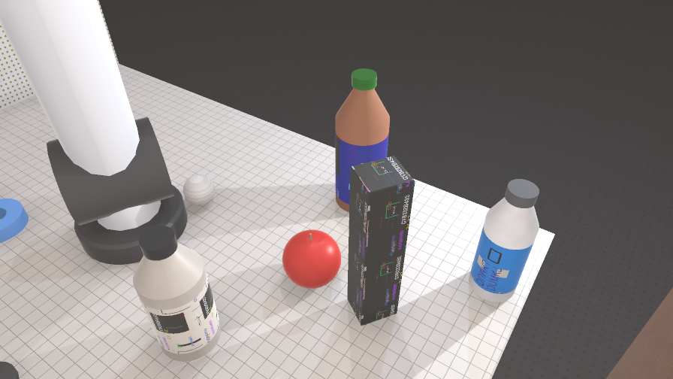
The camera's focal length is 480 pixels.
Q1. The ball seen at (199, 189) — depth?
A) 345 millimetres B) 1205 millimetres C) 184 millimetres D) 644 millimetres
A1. D)

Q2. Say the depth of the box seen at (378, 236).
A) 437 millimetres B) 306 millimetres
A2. A)

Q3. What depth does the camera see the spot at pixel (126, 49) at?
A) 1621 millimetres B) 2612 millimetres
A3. B)

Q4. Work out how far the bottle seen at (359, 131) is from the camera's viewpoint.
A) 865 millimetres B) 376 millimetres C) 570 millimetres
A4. C)

